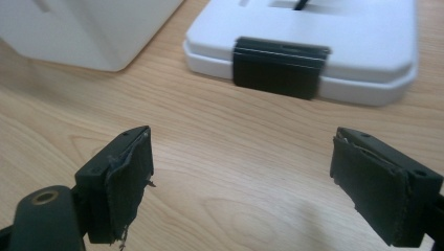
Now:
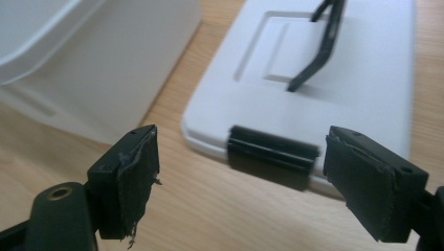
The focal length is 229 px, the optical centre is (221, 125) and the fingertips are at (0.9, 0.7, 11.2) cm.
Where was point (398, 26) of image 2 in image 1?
out of view
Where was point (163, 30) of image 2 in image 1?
out of view
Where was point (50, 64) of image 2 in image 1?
out of view
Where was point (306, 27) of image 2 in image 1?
out of view
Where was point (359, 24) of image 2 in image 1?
out of view
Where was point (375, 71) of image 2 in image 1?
out of view
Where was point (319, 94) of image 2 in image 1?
[326, 11]
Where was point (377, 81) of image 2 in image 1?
out of view
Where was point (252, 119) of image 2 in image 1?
[259, 31]
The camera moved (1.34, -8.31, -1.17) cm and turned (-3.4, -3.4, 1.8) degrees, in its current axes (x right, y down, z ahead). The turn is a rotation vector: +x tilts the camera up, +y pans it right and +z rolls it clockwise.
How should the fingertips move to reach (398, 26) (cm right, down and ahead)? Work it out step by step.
In image 1: out of view, so can't triangulate
Depth by eye ≈ 20.6 cm
Right of the camera ≈ 16.1 cm
Down from the camera ≈ -9.0 cm
From the fingertips = (right, down, depth) − fingertips = (16.1, -9.0, 20.6) − (0.9, 0.7, 11.2) = (15.2, -9.7, 9.4) cm
Between the fingers? no
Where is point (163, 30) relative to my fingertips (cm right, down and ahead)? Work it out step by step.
In image 1: out of view, so can't triangulate
Depth by eye ≈ 24.6 cm
Right of the camera = (x − centre x) × depth / focal length = (163 − 221) × 24.6 / 229 = -6.2 cm
Down from the camera = (y − centre y) × depth / focal length = (30 − 125) × 24.6 / 229 = -10.2 cm
From the fingertips = (right, down, depth) − fingertips = (-6.2, -10.2, 24.6) − (0.9, 0.7, 11.2) = (-7.1, -10.9, 13.4) cm
Between the fingers? no
